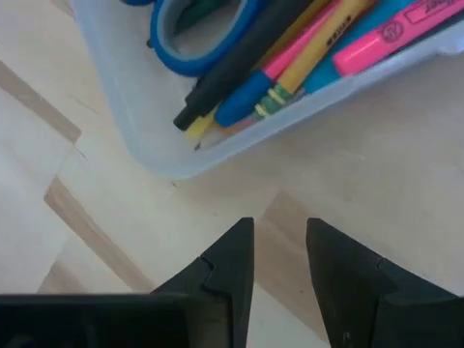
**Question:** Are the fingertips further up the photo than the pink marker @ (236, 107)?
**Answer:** no

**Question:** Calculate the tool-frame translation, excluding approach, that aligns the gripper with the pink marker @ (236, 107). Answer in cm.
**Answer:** left 1.6, then up 3.9

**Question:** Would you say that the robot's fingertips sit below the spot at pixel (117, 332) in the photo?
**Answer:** no

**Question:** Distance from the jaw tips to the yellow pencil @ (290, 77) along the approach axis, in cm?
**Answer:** 1.6

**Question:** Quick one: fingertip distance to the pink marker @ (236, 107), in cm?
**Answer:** 4.6

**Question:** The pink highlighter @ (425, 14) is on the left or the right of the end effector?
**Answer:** right

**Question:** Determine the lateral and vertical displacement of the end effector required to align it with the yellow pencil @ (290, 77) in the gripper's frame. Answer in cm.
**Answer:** right 0.3, then up 4.9

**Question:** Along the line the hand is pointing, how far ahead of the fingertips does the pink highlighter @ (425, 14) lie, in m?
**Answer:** 0.010

